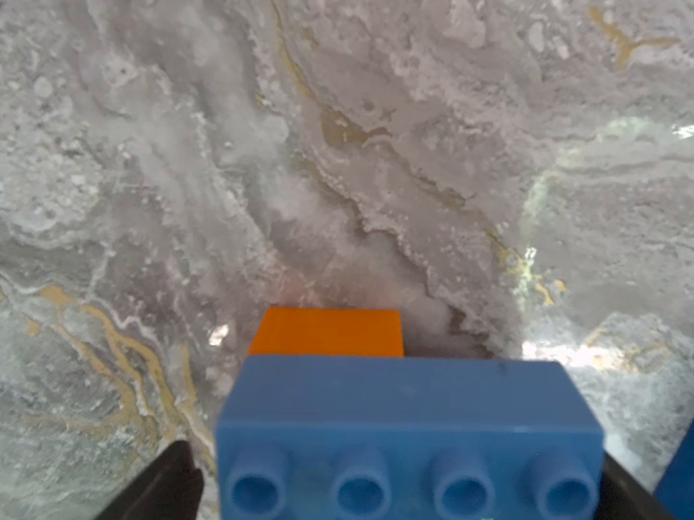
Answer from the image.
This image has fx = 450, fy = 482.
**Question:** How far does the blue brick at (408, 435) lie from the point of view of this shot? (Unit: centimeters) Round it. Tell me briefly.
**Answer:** Somewhere near 7 cm.

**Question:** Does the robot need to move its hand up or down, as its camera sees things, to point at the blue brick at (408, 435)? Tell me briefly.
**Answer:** Needs to go up.

